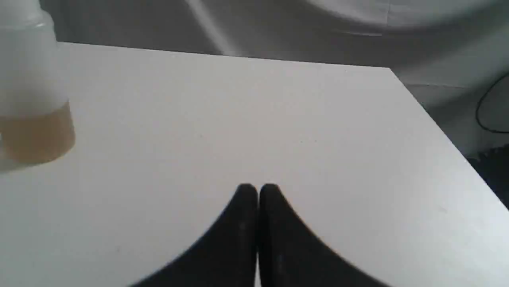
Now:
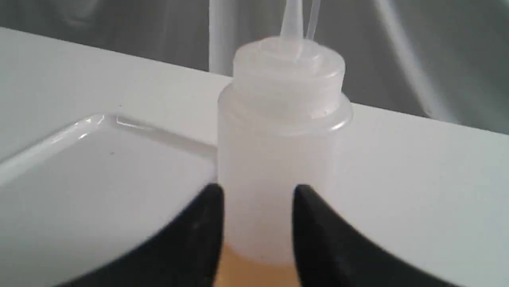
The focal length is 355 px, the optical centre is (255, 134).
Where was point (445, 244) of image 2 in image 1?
[173, 98]
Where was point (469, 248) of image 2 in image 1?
[188, 98]
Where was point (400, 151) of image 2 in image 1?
[161, 58]
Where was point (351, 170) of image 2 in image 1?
[120, 71]
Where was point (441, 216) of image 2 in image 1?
[176, 86]
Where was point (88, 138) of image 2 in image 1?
out of view
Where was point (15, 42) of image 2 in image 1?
out of view
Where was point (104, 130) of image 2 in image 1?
out of view
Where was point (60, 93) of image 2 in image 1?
out of view
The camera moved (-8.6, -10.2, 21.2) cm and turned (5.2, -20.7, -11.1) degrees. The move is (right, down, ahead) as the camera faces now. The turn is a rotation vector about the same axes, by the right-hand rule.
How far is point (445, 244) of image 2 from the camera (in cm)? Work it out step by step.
In image 1: (173, 98)
Lens distortion: small
With the camera's turn undone = (173, 98) rotated by (-5.2, 20.7, 11.1) degrees = (308, 128)
Shift in x = 308 - 445 = -137 px
Pixels from centre = 308 - 255 = 53 px
Depth = (focal length × move right - pixels from centre × move ahead) / shift = (355 × (-8.6) - 53 × 21.2) / (-137) = (-3053 - 1123.6) / (-137) = -4176.6 / (-137) = 30.5 cm
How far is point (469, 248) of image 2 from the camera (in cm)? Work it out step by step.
In image 1: (188, 98)
Lens distortion: small
With the camera's turn undone = (188, 98) rotated by (-5.2, 20.7, 11.1) degrees = (322, 131)
Shift in x = 322 - 469 = -147 px
Pixels from centre = 322 - 255 = 67 px
Depth = (focal length × move right - pixels from centre × move ahead) / shift = (355 × (-8.6) - 67 × 21.2) / (-147) = (-3053 - 1420.4) / (-147) = -4473.4 / (-147) = 30.4 cm
